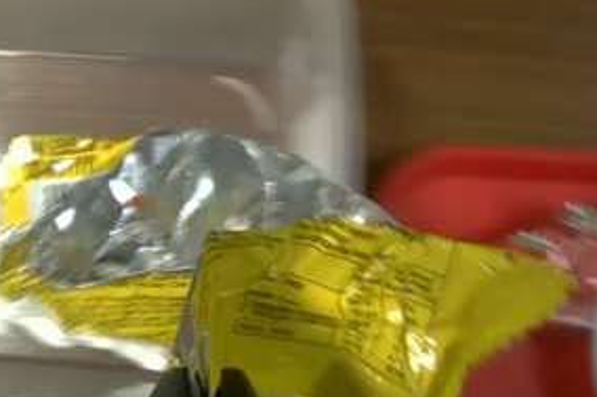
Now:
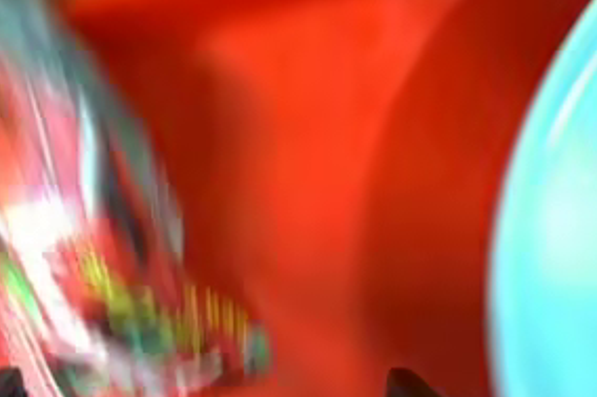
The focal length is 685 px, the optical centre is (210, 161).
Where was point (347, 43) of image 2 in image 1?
[560, 199]
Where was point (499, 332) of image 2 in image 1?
out of view
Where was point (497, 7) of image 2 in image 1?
out of view
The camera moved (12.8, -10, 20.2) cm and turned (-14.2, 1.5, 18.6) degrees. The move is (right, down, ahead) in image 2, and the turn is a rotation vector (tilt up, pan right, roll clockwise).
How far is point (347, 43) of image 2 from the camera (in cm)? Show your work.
Match in image 1: (560, 199)
Lens distortion: small
Corrected for the turn = (560, 199) rotated by (14.2, -1.5, -18.6) degrees = (516, -84)
Disparity in x = 516 − 347 = 169 px
Pixels from centre = 516 − 210 = 306 px
Depth = (focal length × move right − pixels from centre × move ahead) / disparity = (685 × 12.8 − 306 × 20.2) / 169 = (8768 − 6181.2) / 169 = 2586.8 / 169 = 15.3 cm
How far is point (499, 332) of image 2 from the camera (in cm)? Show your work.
Match in image 1: out of view, so can't triangulate
Estimated depth ≈ 14.0 cm
